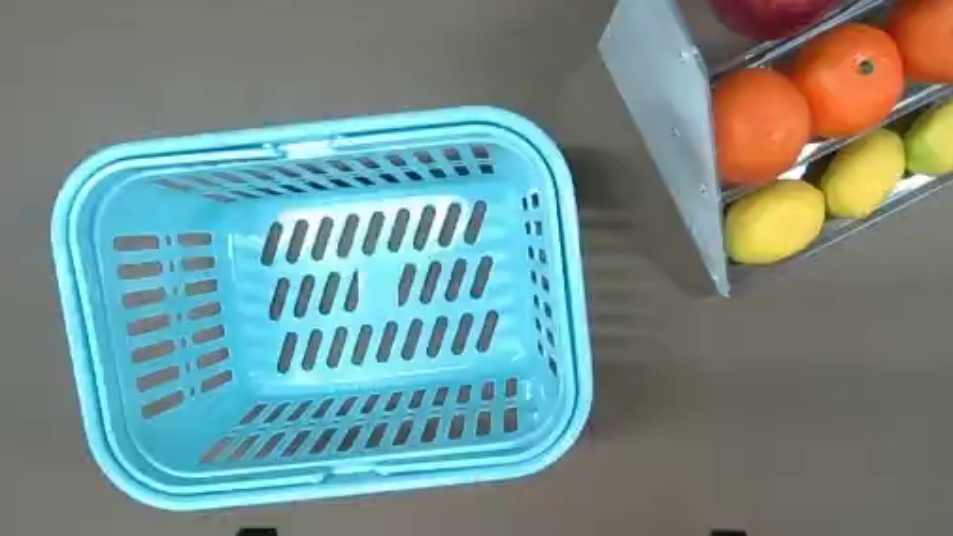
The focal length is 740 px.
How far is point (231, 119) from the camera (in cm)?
61.1
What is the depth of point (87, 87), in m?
0.605
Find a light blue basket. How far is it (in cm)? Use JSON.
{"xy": [331, 308], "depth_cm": 63.1}
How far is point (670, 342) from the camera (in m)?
0.641
